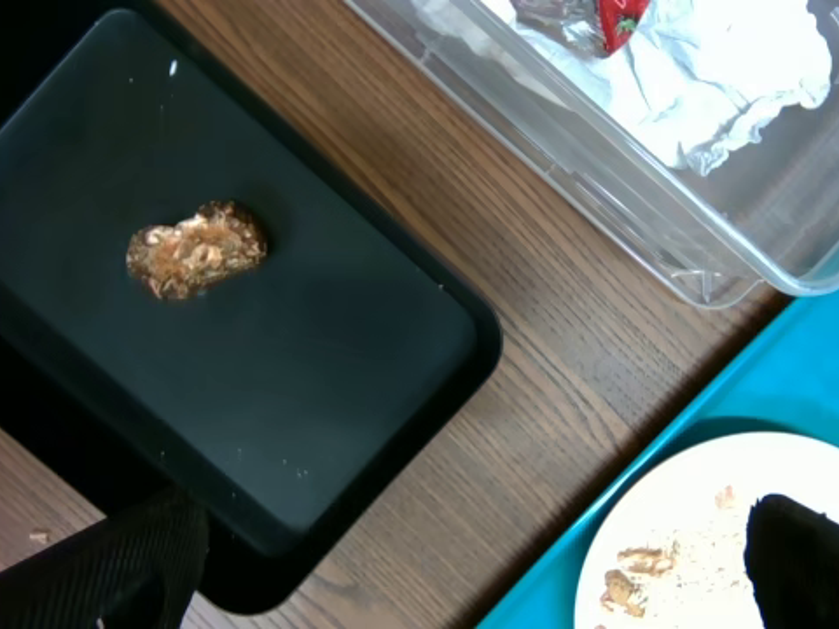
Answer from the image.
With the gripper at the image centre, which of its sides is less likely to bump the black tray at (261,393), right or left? right
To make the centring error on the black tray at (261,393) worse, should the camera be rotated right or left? right
